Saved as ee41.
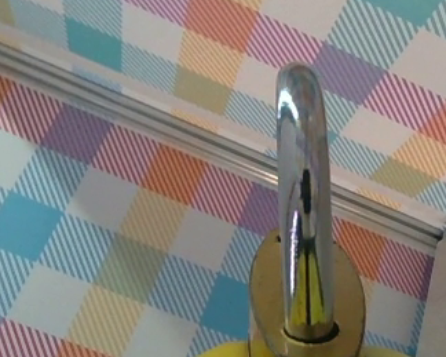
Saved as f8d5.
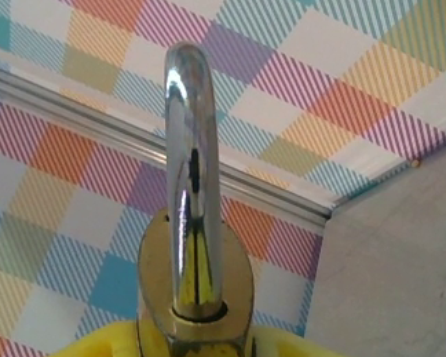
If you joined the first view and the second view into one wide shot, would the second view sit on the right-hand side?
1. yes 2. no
1.

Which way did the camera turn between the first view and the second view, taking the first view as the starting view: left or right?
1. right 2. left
1.

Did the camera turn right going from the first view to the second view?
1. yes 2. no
1.

